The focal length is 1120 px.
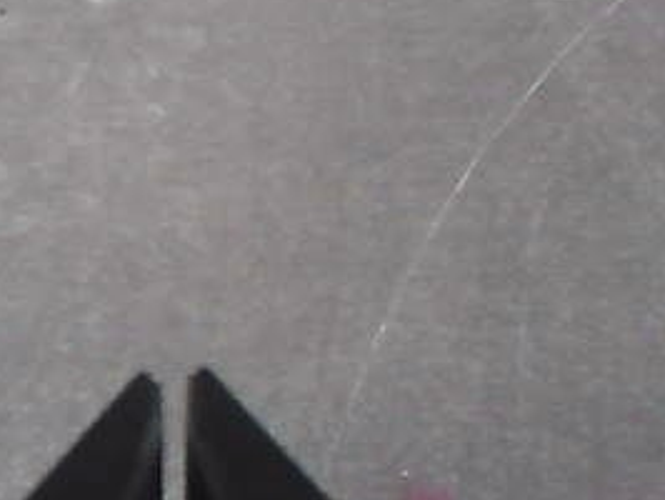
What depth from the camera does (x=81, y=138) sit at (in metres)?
0.366

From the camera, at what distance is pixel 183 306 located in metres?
0.306

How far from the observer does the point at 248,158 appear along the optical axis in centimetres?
36.2

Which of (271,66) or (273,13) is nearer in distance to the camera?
(271,66)

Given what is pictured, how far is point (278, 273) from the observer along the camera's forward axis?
1.045 ft

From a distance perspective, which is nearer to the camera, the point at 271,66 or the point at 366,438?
the point at 366,438

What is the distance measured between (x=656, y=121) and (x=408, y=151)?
0.276 feet

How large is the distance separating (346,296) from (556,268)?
0.196ft

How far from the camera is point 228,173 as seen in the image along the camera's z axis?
1.165 ft

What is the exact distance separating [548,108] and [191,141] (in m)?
0.121

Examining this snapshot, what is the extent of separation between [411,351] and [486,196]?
7.3cm

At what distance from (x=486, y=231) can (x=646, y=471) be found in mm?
89

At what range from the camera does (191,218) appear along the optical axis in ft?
1.101

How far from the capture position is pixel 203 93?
0.391m

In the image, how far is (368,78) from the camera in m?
0.403

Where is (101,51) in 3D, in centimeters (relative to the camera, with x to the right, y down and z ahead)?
(-8.6, -7.4, 41.2)

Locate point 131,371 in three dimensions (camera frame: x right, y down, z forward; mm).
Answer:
(-51, 31, 286)

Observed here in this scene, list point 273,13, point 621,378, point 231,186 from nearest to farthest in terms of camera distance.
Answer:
point 621,378 → point 231,186 → point 273,13

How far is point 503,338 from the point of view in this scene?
0.304 metres

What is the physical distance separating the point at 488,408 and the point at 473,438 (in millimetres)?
11

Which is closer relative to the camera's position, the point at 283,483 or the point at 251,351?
the point at 283,483

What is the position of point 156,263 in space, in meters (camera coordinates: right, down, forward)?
(-0.050, 0.004, 0.319)

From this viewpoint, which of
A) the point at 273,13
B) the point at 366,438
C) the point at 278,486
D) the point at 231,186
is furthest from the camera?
the point at 273,13
